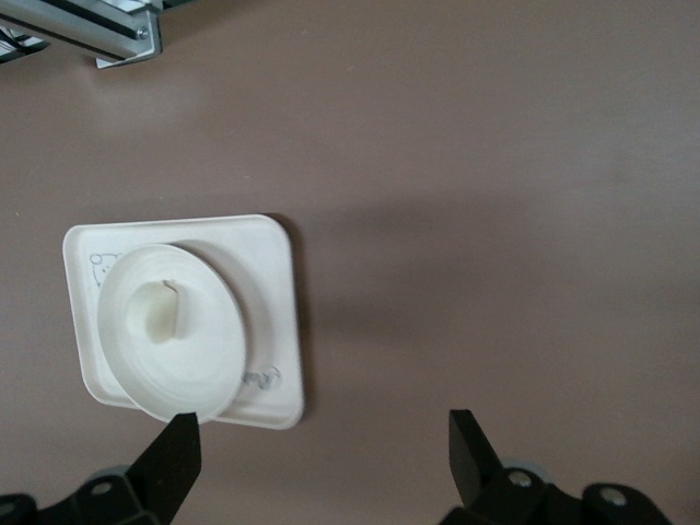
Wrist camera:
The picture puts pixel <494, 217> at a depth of 34.5 cm.
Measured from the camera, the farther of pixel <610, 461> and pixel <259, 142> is pixel <259, 142>.
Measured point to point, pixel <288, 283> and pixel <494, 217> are 20.2 cm apart.
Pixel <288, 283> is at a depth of 41.8 cm.
